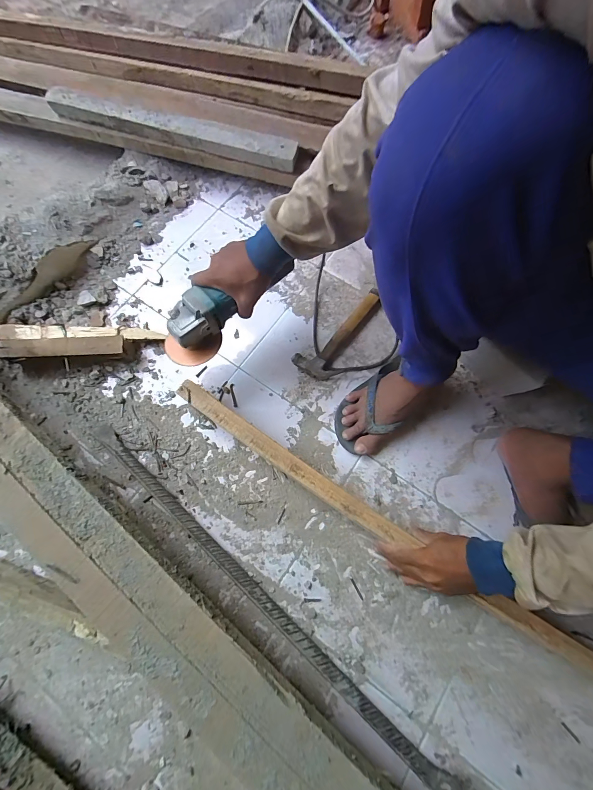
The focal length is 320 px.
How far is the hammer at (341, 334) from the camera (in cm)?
67.1
